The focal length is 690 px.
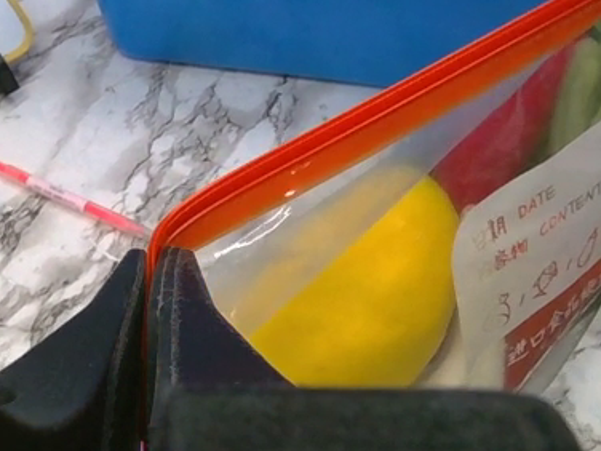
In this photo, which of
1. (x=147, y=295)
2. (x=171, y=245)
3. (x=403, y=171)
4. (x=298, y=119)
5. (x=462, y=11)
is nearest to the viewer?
(x=147, y=295)

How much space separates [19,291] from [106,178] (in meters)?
0.102

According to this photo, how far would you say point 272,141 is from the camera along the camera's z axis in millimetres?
507

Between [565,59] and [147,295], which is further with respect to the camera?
[565,59]

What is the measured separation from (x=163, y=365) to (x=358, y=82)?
481mm

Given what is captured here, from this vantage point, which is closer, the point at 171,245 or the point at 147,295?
the point at 147,295

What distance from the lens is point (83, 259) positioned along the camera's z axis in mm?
431

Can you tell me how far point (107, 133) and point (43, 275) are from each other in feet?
0.417

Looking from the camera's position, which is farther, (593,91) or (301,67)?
(301,67)

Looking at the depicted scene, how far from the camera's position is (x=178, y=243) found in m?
0.137

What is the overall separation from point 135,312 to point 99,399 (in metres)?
0.034

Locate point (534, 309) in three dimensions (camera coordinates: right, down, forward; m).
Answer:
(0.071, 0.025, 0.230)

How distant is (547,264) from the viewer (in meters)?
0.221

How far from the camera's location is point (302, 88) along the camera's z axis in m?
0.542

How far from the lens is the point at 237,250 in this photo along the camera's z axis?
5.82 inches

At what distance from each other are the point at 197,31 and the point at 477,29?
0.195 meters

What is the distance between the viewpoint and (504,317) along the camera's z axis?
22.0 centimetres

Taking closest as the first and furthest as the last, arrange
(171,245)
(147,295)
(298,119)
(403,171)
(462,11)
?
(147,295) → (171,245) → (403,171) → (462,11) → (298,119)

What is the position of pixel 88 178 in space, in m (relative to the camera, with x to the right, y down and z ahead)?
(-0.149, -0.033, 0.470)

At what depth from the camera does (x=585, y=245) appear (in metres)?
0.230

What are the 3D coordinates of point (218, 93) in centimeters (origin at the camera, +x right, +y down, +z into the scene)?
(-6.5, -10.2, 53.1)

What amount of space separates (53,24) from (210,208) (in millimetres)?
498

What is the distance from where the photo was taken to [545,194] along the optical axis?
20.5 cm
